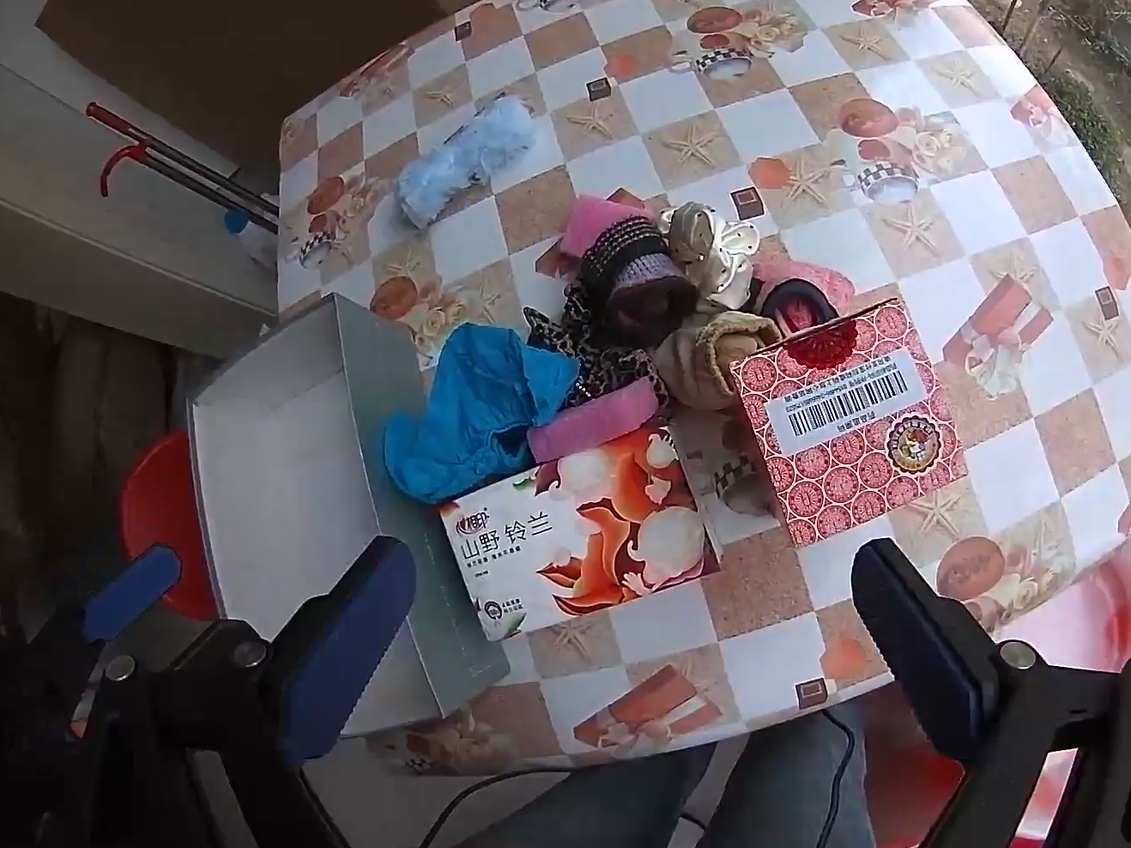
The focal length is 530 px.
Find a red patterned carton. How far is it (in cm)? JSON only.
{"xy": [849, 412], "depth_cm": 18.8}
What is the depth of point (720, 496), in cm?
34.0
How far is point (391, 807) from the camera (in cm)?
91.3
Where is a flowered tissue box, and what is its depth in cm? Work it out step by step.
Pixel: (595, 529)
Edges: (551, 462), (604, 607)
Apparent span = √((604 − 551)² + (607 − 462)²) = 154 px
Actual span ≈ 8.9 cm
Distance from the camera = focal length × actual span ÷ apparent span = 530 × 8.9 ÷ 154 = 30.6 cm
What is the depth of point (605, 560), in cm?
28.2
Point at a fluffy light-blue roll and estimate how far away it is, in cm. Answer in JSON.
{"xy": [500, 133], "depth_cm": 37.8}
